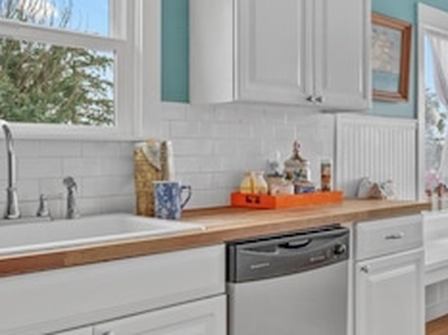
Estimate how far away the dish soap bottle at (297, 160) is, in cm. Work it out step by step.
Endpoints: (295, 140), (297, 183)
Actual span ≈ 21.7 cm
Span in pixels = √((297 - 295)² + (183 - 140)²) = 43 px
Focal length ≈ 630 px
Distance = focal length × actual span / span in pixels = 630 × 21.7 / 43 = 317.9 cm
